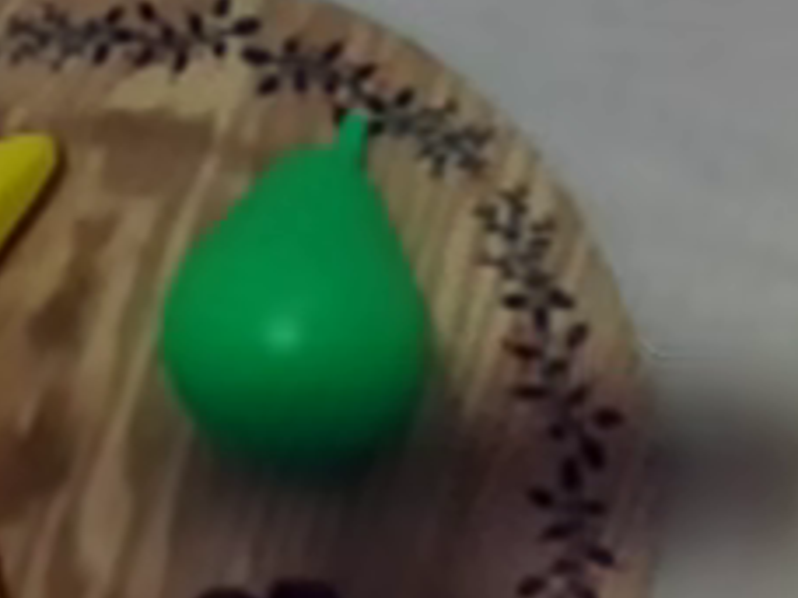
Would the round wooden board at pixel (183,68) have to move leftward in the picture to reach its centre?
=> No.
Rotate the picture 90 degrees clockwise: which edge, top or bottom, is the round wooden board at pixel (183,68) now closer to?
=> Top.
